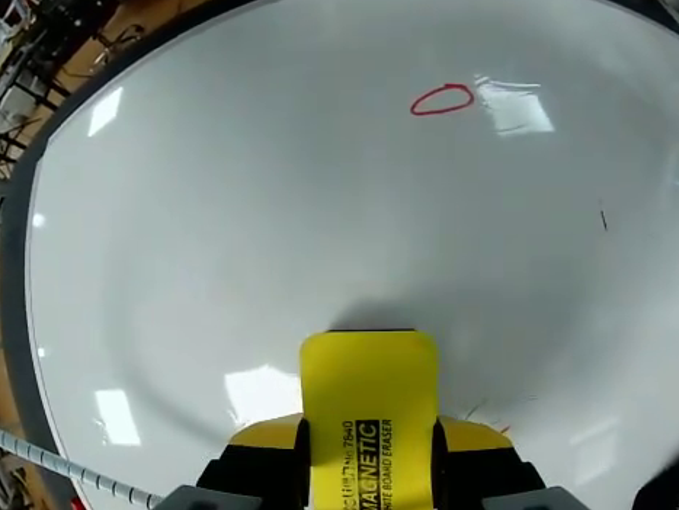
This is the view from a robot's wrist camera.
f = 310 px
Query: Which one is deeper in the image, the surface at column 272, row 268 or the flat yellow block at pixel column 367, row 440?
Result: The surface at column 272, row 268 is the farther one.
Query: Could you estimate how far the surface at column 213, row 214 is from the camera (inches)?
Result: It's roughly 5.9 inches from the lens.
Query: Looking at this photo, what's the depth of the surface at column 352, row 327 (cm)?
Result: Depth: 13.0 centimeters.
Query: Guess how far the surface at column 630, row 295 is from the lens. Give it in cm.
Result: 11.0 centimeters, roughly.
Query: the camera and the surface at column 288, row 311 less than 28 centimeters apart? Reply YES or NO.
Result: YES.
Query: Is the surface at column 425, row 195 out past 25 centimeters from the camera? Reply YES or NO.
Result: NO.
